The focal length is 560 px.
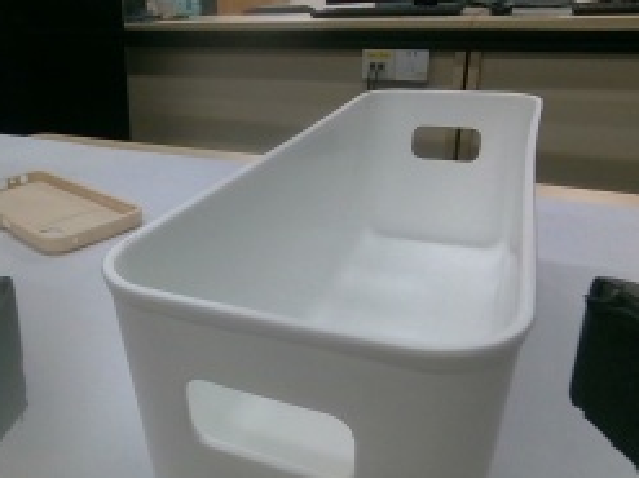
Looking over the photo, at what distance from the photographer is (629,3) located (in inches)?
59.37

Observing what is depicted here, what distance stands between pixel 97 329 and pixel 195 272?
126 mm

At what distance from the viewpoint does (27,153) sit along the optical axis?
58.2cm

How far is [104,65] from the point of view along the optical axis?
1410 millimetres

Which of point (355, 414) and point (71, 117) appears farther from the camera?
point (71, 117)

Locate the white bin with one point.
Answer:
(345, 324)

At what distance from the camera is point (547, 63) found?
143.5 cm

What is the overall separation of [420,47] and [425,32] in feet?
0.100

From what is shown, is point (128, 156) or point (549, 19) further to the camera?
point (549, 19)

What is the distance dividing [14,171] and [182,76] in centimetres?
130.2

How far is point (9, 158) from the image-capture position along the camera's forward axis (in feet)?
1.868

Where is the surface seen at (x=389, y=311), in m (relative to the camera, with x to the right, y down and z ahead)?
(0.036, 0.039, 0.307)

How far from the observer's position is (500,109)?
13.35 inches

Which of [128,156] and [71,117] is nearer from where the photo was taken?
[128,156]

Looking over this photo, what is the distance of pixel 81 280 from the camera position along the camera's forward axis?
12.78 inches

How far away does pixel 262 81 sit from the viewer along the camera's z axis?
1668 mm

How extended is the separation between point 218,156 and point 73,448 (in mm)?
473

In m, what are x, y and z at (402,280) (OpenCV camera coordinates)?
(0.047, 0.024, 0.338)
